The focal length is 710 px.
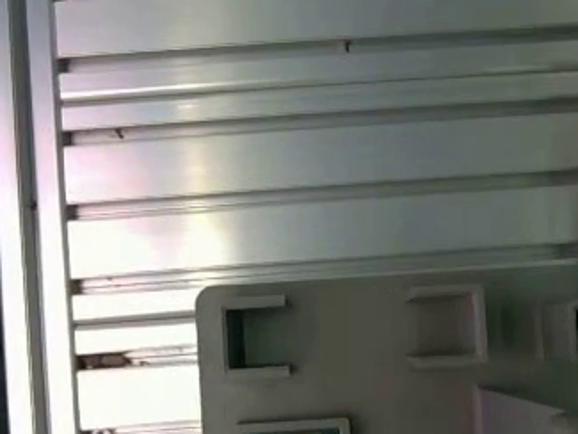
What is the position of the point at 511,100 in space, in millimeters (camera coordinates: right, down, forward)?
(120, -62, 384)

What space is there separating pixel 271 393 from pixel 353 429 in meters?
0.046

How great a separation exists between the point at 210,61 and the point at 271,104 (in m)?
0.040

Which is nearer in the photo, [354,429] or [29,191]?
[354,429]

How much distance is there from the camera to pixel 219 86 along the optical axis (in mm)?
388

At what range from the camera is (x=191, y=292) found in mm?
371

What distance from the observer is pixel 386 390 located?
13.96 inches

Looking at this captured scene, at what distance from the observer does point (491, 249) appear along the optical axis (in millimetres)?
372

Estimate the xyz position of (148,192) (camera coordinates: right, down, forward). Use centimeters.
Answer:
(-7.4, -1.2, 37.9)

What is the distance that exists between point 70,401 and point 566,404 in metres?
0.259

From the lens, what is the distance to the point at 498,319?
360 millimetres

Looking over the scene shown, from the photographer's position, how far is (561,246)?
373 millimetres

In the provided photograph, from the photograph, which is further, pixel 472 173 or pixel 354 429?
pixel 472 173

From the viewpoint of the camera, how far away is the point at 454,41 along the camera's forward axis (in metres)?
0.392

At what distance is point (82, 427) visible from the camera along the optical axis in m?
0.360

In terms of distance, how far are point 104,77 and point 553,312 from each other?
10.35 inches

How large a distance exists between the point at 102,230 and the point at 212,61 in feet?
0.353

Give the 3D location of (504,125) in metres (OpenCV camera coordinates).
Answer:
(0.116, -0.049, 0.381)

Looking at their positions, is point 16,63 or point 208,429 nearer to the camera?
point 208,429

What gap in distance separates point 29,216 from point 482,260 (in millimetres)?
242

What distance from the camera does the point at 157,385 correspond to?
0.363 m
